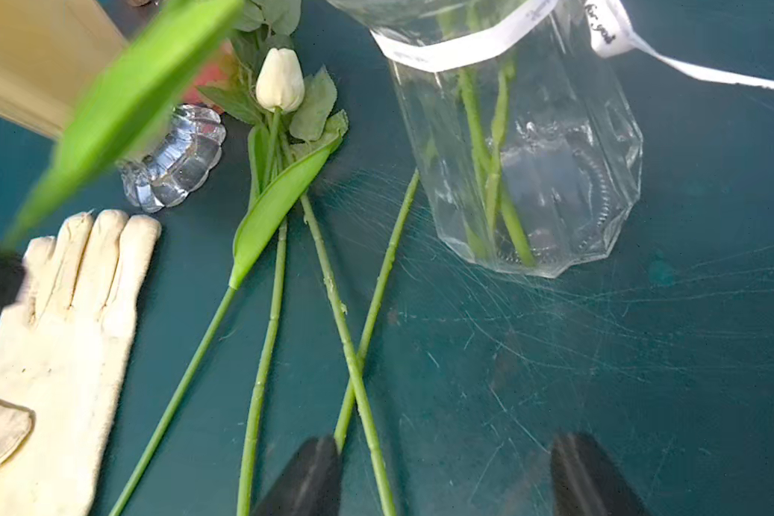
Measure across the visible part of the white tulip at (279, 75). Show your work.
Real size ≈ 4.3 cm
Endpoints: (279, 48), (279, 110)
Size in the image = 110 − 48 = 62 px
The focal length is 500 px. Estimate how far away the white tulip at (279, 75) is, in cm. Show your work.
Depth = focal length × real size ÷ size in the image = 500 × 4.3 ÷ 62 = 34.7 cm
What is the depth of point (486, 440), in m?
0.236
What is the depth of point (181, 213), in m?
0.390
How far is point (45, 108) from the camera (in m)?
0.308
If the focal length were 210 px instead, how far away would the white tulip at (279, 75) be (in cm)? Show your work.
Depth = focal length × real size ÷ size in the image = 210 × 4.3 ÷ 62 = 14.6 cm
